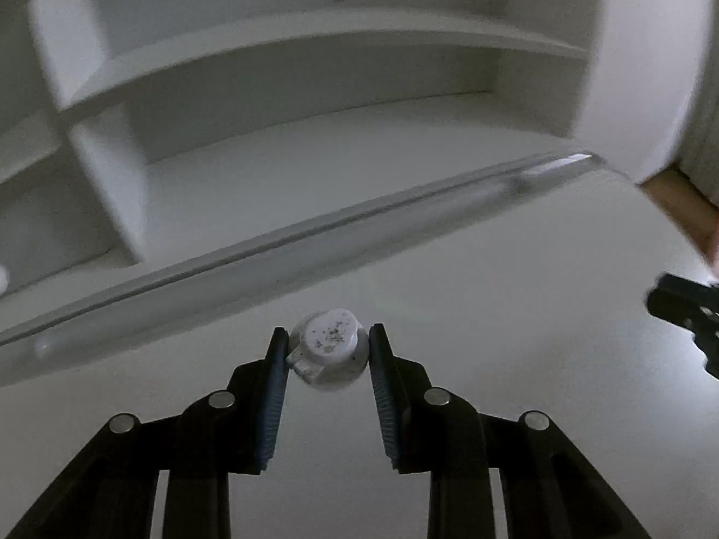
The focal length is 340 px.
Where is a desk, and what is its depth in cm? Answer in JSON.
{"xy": [514, 335], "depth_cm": 16.7}
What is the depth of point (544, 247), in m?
0.209
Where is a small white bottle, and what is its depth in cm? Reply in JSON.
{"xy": [327, 356], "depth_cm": 10.3}
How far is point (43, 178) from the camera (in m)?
0.150
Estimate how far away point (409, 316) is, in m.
0.181
